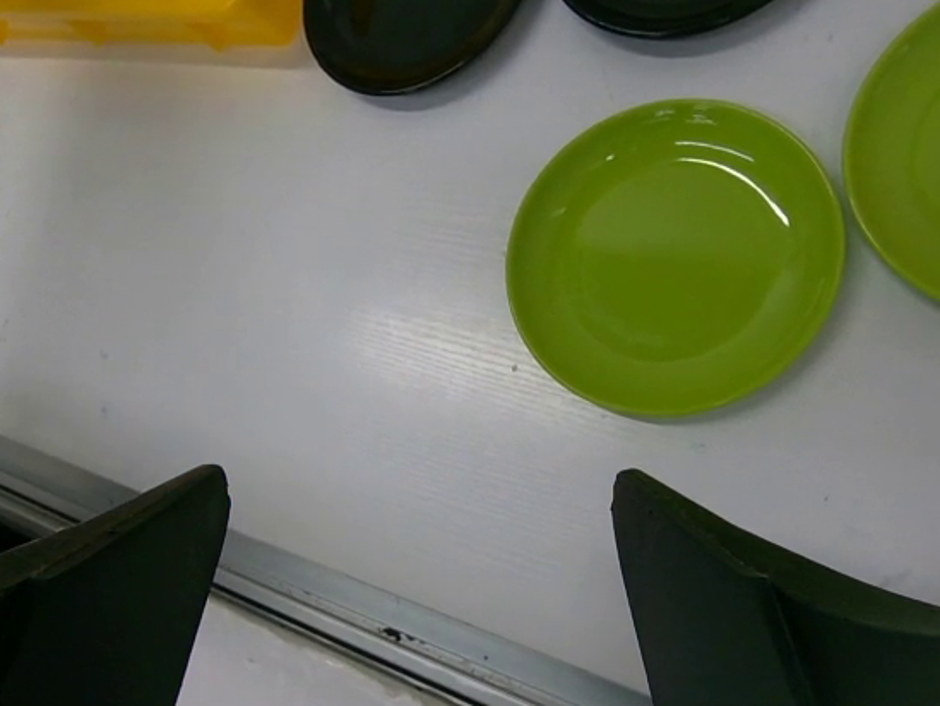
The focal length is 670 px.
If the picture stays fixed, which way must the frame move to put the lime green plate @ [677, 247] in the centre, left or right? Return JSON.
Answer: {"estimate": "right"}
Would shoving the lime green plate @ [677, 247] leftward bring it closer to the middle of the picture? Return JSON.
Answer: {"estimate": "yes"}
